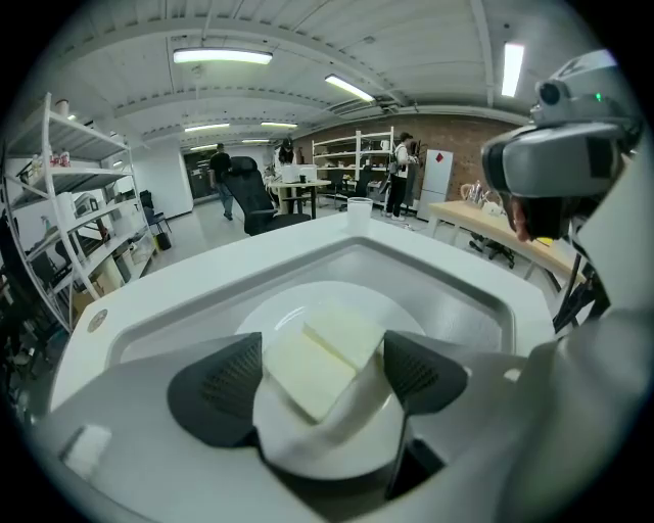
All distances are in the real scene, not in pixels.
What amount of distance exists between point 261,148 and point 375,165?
4.394 m

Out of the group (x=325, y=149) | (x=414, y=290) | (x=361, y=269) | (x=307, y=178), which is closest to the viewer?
(x=414, y=290)

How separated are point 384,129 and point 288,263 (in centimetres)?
454.0

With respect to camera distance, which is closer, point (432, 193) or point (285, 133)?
point (432, 193)

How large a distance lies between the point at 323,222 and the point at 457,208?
0.893 m

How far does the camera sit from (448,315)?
12.6 cm

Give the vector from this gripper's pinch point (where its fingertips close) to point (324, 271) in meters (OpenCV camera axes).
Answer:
(-0.011, -0.040, 0.077)

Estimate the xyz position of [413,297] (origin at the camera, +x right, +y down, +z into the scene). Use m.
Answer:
(0.092, 0.040, 0.149)

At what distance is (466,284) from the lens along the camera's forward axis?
14.7 cm

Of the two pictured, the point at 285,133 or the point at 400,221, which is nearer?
the point at 400,221

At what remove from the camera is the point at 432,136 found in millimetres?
2354

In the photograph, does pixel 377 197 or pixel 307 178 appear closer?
pixel 307 178

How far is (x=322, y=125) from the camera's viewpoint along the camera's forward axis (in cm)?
402.2

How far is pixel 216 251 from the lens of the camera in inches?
10.76

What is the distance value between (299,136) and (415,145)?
4.246m

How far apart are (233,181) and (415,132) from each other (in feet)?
12.550

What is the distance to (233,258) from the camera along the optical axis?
0.816ft

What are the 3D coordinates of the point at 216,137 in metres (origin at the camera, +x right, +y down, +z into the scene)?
(-3.964, -4.430, 3.929)

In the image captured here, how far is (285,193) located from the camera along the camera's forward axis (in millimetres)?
2283

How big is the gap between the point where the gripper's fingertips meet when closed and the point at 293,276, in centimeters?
9.2

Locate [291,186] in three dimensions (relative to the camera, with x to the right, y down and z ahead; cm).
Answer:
(-42.6, -90.7, 175.5)

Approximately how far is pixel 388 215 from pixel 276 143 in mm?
5087

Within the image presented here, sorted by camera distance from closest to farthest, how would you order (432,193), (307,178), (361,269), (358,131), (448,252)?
(361,269)
(448,252)
(307,178)
(432,193)
(358,131)

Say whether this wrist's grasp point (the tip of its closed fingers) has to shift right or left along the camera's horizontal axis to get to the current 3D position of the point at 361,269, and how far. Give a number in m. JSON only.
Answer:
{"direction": "right", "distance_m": 0.036}

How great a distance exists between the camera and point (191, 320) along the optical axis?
116 millimetres

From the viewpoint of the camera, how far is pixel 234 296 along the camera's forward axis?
0.148 meters
